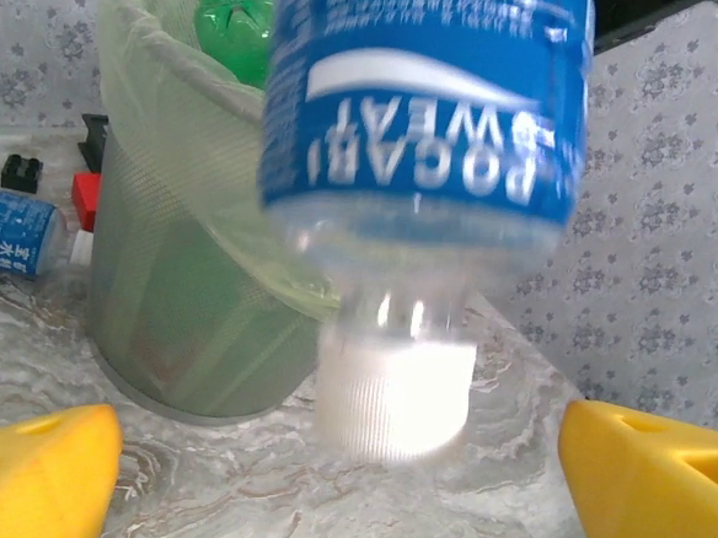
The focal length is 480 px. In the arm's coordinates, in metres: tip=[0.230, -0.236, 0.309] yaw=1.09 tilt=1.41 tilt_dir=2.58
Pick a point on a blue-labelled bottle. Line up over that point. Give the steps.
Blue-labelled bottle: at (421, 168)
Spot straight below the gripper: (337, 431)
Error right in the picture: about -0.010 m, ignoring height (the point only appears right of the landing spot because of the viewpoint)
Error up in the picture: about 0.011 m
Picture right, in the arm's axes = (cos(yaw), sin(yaw)) = (cos(1.09), sin(1.09)) = (0.462, 0.887)
Picture up, in the arm's axes = (-sin(yaw), cos(yaw)) = (-0.887, 0.462)
Move = error right * picture right + error up * picture up = -0.010 * (0.462, 0.887) + 0.011 * (-0.887, 0.462) = (-0.014, -0.004) m
New position = tip + move = (0.230, -0.236) + (-0.014, -0.004) = (0.216, -0.240) m
Distance to move = sqrt((-0.014)^2 + (-0.004)^2) = 0.015 m
Lined up to begin with (within 0.02 m)? 0.015 < 0.02, so yes
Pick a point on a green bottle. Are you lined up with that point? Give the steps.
Green bottle: at (232, 21)
Spot straight below the gripper: (337, 431)
Error right in the picture: about -0.071 m
Error up in the picture: about 0.302 m
Picture right, in the arm's axes = (cos(yaw), sin(yaw)) = (cos(1.09), sin(1.09)) = (0.462, 0.887)
Picture up, in the arm's axes = (-sin(yaw), cos(yaw)) = (-0.887, 0.462)
Move = error right * picture right + error up * picture up = -0.071 * (0.462, 0.887) + 0.302 * (-0.887, 0.462) = (-0.301, 0.077) m
New position = tip + move = (0.230, -0.236) + (-0.301, 0.077) = (-0.071, -0.159) m
Distance to move = sqrt((-0.301)^2 + 0.077^2) = 0.311 m
Lined up (within 0.02 m)? 0.311 >= 0.02, so no
